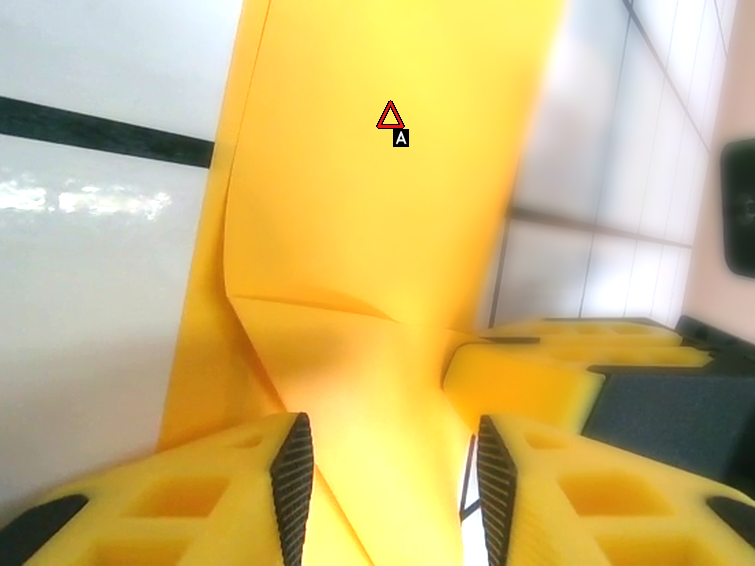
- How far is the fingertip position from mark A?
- ~0.063 metres
